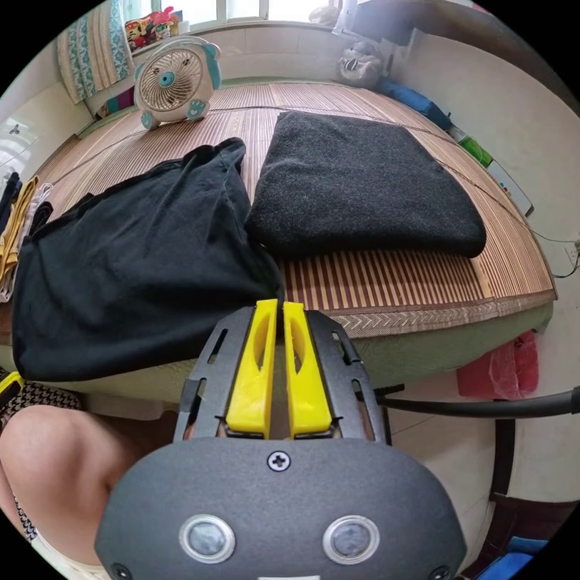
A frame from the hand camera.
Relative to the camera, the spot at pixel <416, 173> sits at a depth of 12 in.
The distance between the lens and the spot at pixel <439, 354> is 10 in.
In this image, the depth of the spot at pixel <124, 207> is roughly 11 in.
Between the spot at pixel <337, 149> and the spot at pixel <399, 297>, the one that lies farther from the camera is the spot at pixel <337, 149>.
